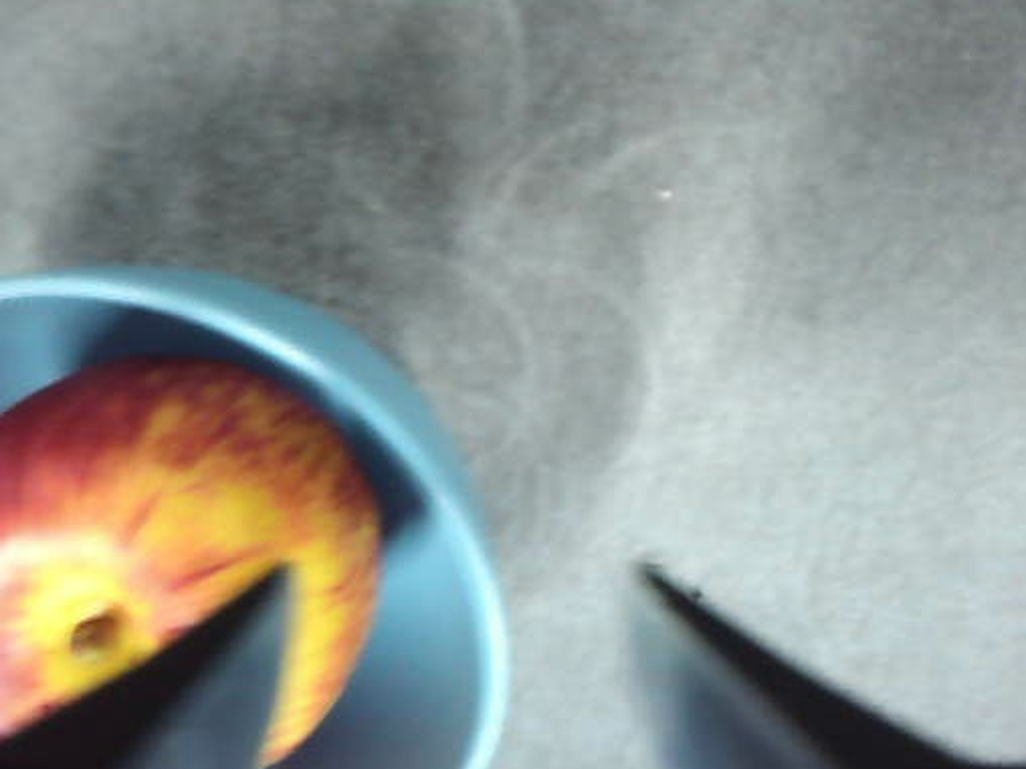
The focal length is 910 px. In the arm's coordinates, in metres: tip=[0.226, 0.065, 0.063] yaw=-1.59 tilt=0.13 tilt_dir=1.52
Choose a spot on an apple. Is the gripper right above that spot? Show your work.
Apple: at (136, 491)
Spot straight below the gripper: (502, 436)
Error right in the image ≈ -0.047 m
Error up in the image ≈ 0.014 m, after correcting for the viewing angle (in raw pixels, the point is below the landing spot)
Image right, in the arm's axes = (cos(yaw), sin(yaw)) = (cos(-1.59), sin(-1.59)) = (-0.019, -1.000)
Image up, in the arm's axes = (-sin(yaw), cos(yaw)) = (1.000, -0.019)
Move = error right * image right + error up * image up = -0.047 * (-0.019, -1.000) + 0.014 * (1.000, -0.019) = (0.015, 0.047) m
Goal = tip + move = (0.226, 0.065) + (0.015, 0.047) = (0.241, 0.112) m
Length of the move = sqrt(0.015^2 + 0.047^2) = 0.049 m
Lined up (within 0.02 m)? 0.049 >= 0.02, so no
